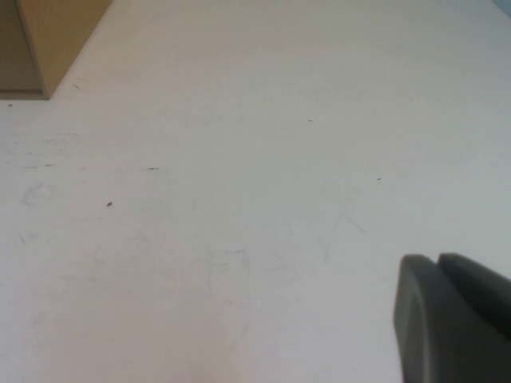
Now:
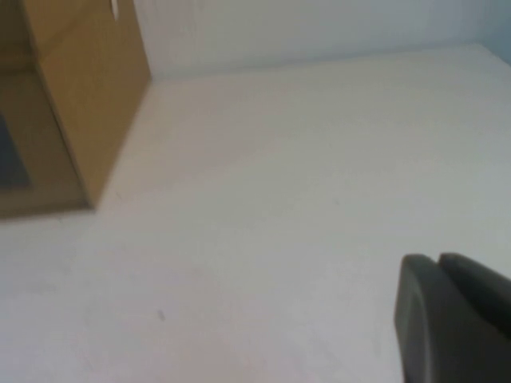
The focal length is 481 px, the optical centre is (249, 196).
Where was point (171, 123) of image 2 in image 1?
[141, 18]
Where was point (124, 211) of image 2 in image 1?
[82, 103]
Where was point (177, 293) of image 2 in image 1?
[134, 192]
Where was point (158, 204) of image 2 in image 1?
[120, 101]
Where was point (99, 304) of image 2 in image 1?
[48, 195]
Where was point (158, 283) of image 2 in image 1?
[114, 181]
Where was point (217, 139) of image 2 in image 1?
[190, 41]
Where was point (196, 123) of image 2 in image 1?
[168, 21]
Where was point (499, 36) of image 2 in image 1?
out of view
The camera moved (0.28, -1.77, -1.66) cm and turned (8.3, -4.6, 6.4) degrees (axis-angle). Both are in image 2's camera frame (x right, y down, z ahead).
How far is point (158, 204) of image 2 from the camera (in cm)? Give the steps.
Match in image 1: (120, 101)
Lens distortion: small
Without the rotation = (120, 101) rotated by (-8.3, 4.6, -6.4) degrees = (157, 185)
Disparity in y = 185 − 204 = -19 px
Pixels from centre = 185 − 196 = -11 px
Depth = (focal length × move down − pixels from centre × move ahead) ÷ disparity = (481 × (-1.77) − (-11) × (-1.66)) ÷ (-19) = (-851.37 − 18.26) ÷ (-19) = -869.63 ÷ (-19) = 45.8 cm
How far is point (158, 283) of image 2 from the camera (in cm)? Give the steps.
Match in image 1: (114, 181)
Lens distortion: small
Without the rotation = (114, 181) rotated by (-8.3, 4.6, -6.4) degrees = (157, 263)
Disparity in y = 263 − 283 = -20 px
Pixels from centre = 263 − 196 = 67 px
Depth = (focal length × move down − pixels from centre × move ahead) ÷ disparity = (481 × (-1.77) − 67 × (-1.66)) ÷ (-20) = (-851.37 − (-111.22)) ÷ (-20) = -740.15 ÷ (-20) = 37.0 cm
